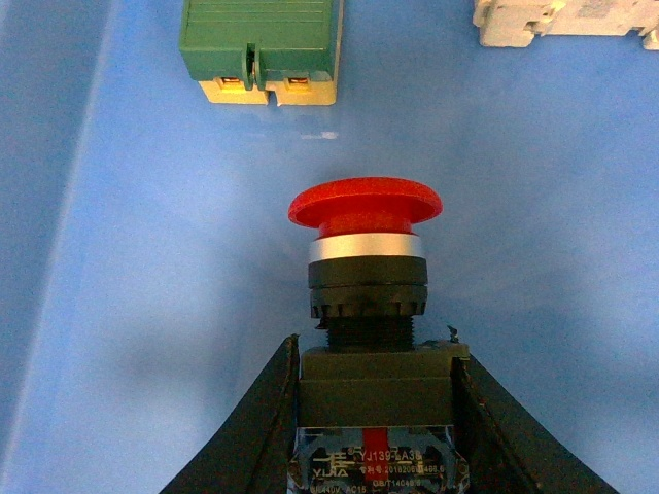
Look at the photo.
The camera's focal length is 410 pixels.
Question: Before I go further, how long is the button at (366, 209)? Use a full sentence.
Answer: The real-world length of the button at (366, 209) comes to approximately 34 mm.

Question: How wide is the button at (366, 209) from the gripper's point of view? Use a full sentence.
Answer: The estimated width of the button at (366, 209) is 11 mm.

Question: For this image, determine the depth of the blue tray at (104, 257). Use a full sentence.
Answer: The blue tray at (104, 257) has a depth from the camera of 127 mm.

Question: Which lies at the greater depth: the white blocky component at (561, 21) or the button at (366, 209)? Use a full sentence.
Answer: Ranking the white blocky component at (561, 21) and the button at (366, 209) by depth, the farther comes out as the white blocky component.

